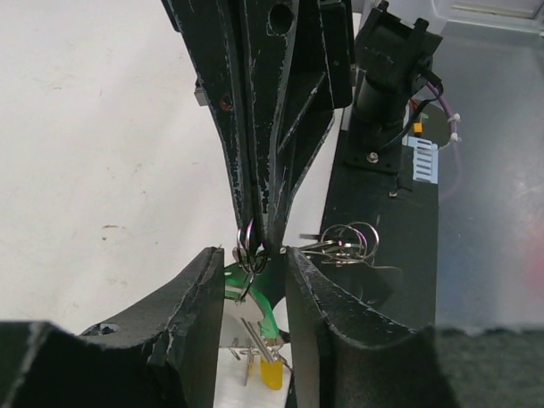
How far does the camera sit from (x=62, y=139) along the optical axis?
49.9 cm

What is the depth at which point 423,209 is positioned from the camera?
464mm

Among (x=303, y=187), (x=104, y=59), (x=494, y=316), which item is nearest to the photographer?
(x=494, y=316)

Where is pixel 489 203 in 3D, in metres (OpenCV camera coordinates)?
(0.262, -0.001, 0.474)

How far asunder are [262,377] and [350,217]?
7.91 inches

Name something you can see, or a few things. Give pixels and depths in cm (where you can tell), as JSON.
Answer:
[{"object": "yellow-capped key", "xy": [272, 375], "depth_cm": 35.8}, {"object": "green-capped key", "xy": [255, 296]}, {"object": "keyring", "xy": [249, 249]}]

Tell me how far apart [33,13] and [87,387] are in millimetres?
799

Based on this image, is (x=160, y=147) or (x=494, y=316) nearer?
(x=494, y=316)

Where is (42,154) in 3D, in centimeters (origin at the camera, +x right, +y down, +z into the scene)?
(-29.6, -6.4, 48.6)

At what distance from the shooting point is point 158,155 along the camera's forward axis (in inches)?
19.35

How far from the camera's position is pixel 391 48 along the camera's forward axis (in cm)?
41.4

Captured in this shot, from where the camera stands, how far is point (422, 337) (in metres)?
0.034

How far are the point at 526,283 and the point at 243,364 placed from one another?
31.2 cm

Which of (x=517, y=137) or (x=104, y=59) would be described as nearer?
(x=517, y=137)

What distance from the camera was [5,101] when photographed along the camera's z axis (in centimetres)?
53.2

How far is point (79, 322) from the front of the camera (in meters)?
0.377

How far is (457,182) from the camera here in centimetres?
48.7

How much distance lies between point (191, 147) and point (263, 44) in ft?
1.269
